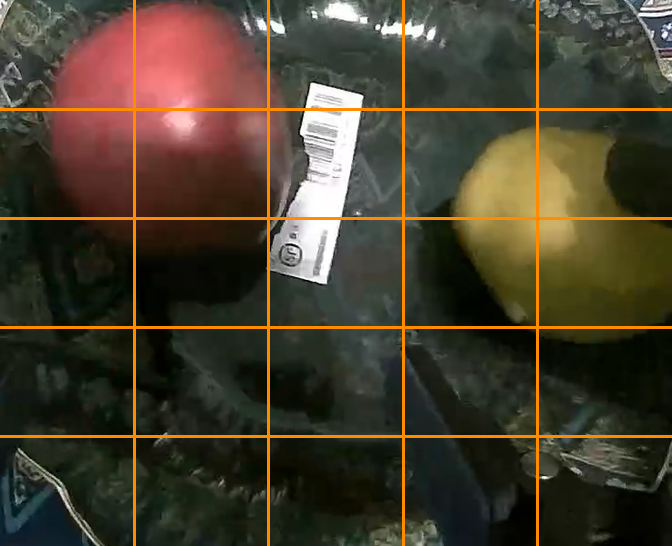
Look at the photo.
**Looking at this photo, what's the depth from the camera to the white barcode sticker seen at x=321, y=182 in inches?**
7.5 inches.

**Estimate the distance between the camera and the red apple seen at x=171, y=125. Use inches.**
4.7 inches.

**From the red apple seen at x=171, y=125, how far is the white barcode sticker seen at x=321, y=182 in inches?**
3.0 inches.

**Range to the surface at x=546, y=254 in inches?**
5.7 inches.

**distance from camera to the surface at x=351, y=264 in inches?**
7.4 inches.

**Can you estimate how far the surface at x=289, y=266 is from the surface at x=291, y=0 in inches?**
4.2 inches.

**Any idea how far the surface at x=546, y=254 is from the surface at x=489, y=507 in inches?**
3.4 inches.

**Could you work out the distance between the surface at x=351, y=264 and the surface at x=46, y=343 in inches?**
4.0 inches.

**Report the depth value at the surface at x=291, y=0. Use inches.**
8.0 inches.

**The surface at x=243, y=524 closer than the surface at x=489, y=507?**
No.

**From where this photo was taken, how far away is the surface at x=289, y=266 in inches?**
7.2 inches.

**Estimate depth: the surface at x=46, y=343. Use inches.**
6.2 inches.

